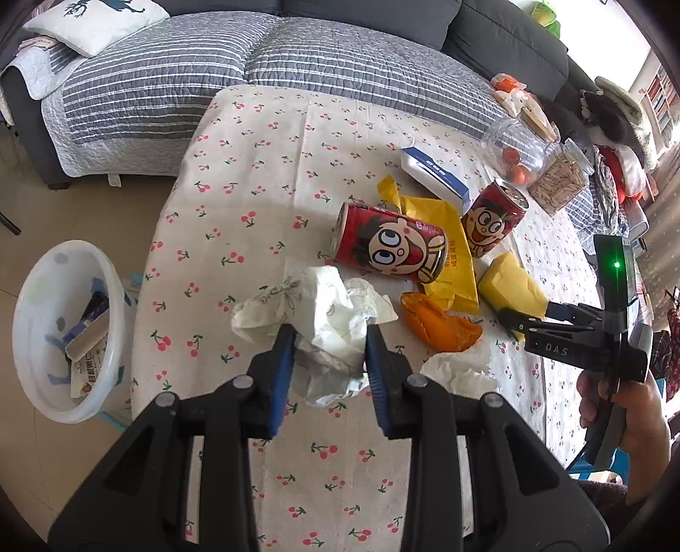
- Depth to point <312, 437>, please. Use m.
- Point <312, 437> sits about 0.152 m away.
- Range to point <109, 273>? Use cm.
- It's 17.6 cm away.
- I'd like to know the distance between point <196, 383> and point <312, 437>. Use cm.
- 8.9 cm
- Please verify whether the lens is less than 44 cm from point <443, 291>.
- yep
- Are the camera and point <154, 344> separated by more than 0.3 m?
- nope
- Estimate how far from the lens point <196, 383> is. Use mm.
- Its depth is about 154 mm.
